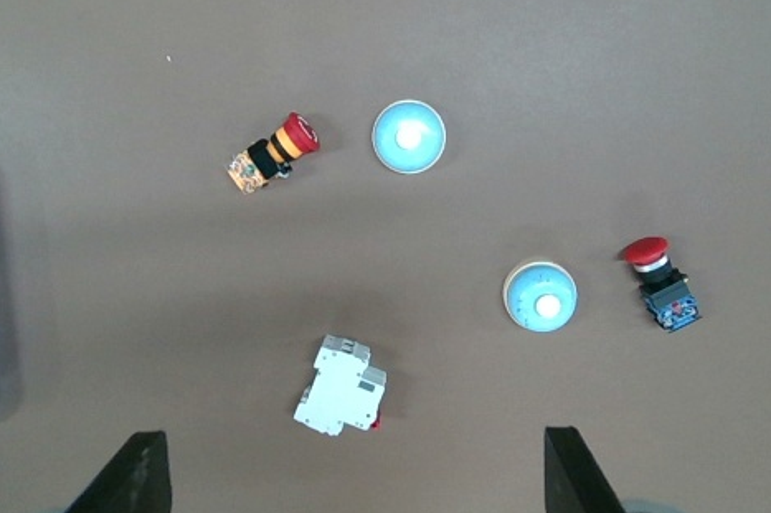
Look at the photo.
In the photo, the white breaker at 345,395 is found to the left of the gripper.
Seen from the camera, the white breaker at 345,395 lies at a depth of 22.0 in.
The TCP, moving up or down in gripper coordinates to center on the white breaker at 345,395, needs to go 5.9 in down.
